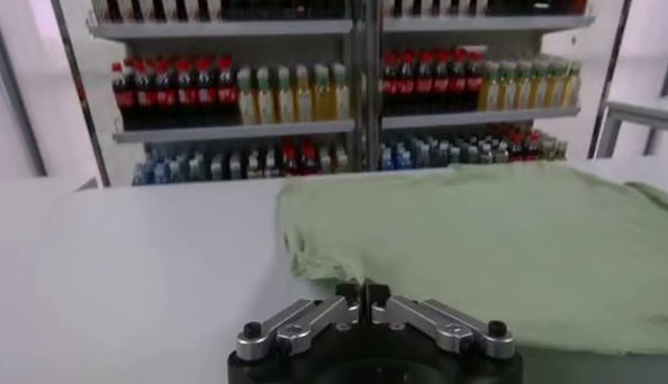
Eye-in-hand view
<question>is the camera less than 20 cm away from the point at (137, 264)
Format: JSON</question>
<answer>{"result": false}</answer>
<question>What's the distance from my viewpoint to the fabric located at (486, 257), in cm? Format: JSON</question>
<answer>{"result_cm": 42.1}</answer>
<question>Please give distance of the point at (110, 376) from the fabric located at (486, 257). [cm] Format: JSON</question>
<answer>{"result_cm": 38.1}</answer>
